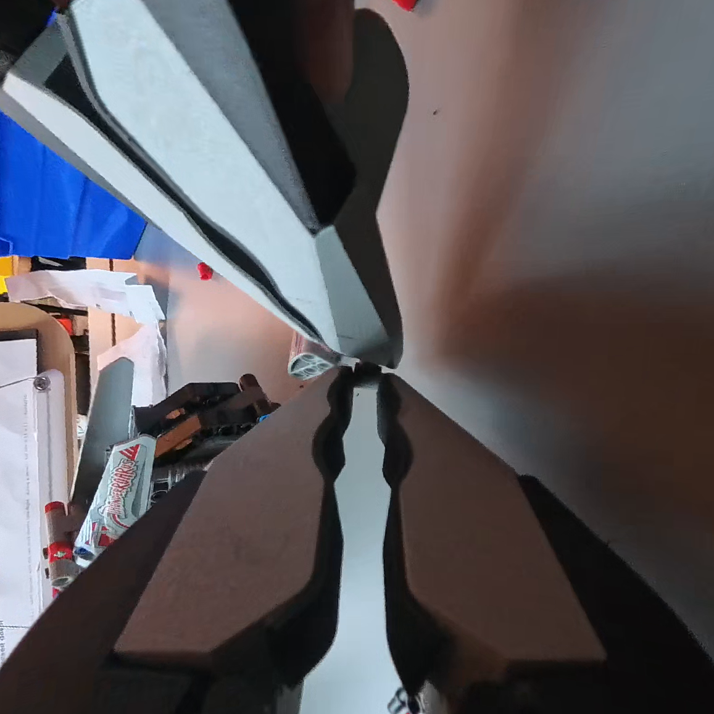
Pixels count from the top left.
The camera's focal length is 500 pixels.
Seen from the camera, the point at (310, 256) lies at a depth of 10 centimeters.
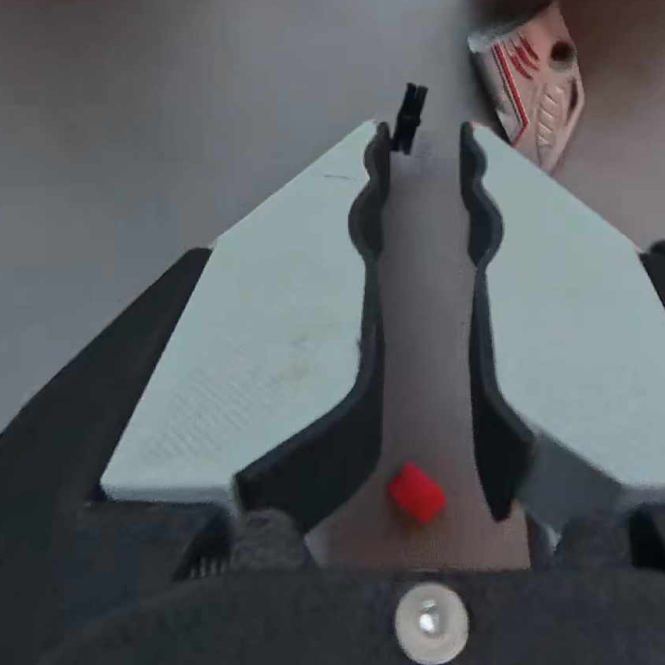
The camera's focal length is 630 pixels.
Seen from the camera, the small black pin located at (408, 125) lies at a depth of 14 centimeters.
